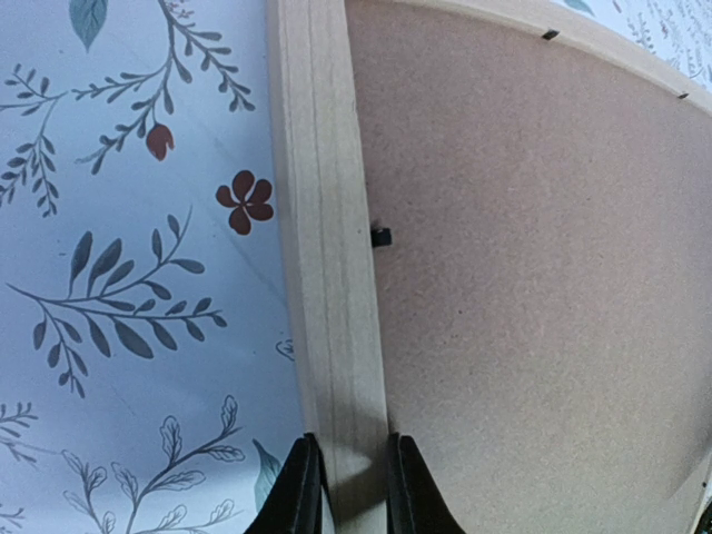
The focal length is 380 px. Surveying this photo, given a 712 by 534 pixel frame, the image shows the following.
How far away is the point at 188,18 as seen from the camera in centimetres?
9.5

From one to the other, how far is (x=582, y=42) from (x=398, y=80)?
0.329ft

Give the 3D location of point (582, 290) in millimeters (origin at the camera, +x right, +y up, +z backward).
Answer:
(89, -11, -128)

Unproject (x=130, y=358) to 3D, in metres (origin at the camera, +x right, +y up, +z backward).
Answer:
(-0.063, -0.027, -0.092)

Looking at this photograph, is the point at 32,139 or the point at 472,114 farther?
the point at 472,114

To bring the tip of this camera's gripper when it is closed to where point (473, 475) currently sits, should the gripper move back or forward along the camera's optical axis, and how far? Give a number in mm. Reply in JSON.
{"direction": "forward", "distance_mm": 22}

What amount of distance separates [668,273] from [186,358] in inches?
8.55

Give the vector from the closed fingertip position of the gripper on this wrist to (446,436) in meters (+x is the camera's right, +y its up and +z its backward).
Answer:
(0.030, -0.005, -0.018)

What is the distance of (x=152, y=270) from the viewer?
0.310 ft

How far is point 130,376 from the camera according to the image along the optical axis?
92 mm

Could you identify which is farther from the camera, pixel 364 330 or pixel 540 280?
pixel 540 280

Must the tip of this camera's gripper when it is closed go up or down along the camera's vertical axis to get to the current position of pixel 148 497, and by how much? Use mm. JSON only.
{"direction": "down", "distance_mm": 23}

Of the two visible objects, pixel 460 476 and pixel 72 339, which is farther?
pixel 460 476

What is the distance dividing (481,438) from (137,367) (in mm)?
112

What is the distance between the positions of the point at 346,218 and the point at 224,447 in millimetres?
77

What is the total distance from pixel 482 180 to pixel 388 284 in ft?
0.151

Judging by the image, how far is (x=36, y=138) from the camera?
0.267ft

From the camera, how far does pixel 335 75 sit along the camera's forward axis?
97 mm

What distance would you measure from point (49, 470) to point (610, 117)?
25.7 cm

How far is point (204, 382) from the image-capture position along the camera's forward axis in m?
0.099

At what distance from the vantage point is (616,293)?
0.135 meters

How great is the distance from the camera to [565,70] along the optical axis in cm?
12.8

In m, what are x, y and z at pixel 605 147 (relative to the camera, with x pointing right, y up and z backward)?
(0.110, 0.050, -0.134)

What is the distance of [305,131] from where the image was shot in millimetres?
93

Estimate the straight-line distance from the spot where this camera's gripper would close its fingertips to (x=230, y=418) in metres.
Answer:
0.037
